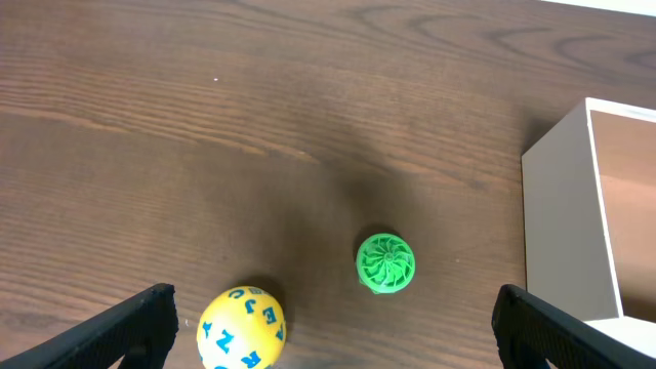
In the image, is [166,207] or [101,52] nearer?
[166,207]

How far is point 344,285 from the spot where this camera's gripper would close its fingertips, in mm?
219

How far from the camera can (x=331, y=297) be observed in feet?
0.99

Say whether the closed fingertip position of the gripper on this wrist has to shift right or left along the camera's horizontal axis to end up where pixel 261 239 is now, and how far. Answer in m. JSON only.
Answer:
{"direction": "left", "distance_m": 0.066}

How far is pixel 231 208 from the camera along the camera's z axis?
332 mm

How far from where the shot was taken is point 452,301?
304mm

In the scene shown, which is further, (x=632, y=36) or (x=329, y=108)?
(x=632, y=36)

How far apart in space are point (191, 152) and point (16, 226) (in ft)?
0.56

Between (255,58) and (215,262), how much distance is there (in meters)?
0.26

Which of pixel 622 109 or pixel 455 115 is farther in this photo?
pixel 455 115

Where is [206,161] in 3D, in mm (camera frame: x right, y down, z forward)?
(-133, -25, 355)

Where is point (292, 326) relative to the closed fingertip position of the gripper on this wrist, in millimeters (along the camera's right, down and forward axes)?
(-33, 89, 193)

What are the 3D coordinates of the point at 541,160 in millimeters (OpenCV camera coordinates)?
(211, -25, 332)

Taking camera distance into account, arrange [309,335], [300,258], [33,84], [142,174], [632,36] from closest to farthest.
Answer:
1. [309,335]
2. [300,258]
3. [142,174]
4. [33,84]
5. [632,36]

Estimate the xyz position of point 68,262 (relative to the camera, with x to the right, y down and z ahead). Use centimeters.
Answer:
(-24.0, 7.1, 30.0)

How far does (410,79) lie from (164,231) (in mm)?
332

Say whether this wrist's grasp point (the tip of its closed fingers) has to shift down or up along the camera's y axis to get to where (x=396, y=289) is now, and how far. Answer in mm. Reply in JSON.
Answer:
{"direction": "down", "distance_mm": 55}

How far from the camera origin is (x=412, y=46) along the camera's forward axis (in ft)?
1.47

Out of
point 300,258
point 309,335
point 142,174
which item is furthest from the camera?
point 142,174

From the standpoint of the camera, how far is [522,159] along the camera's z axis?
373 millimetres

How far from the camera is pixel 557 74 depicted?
1.444 ft

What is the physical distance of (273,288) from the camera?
0.30 meters

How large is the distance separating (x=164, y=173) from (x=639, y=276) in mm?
483

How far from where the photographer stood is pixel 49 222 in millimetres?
315

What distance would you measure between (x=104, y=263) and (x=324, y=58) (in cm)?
33.4

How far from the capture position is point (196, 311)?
289 mm

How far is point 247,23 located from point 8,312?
404 mm
